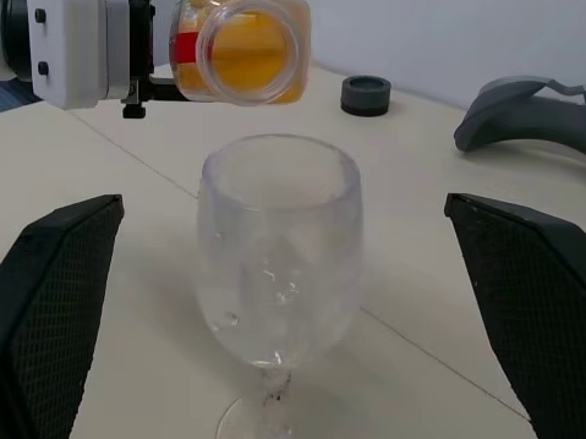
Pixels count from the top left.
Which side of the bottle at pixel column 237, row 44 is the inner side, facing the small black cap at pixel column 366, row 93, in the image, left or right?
right

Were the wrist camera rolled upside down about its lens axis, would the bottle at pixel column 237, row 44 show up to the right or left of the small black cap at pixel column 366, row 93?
right

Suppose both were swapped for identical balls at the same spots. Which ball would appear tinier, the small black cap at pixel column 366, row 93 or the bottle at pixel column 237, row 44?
the small black cap

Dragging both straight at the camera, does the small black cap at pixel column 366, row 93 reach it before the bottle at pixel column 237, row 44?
no

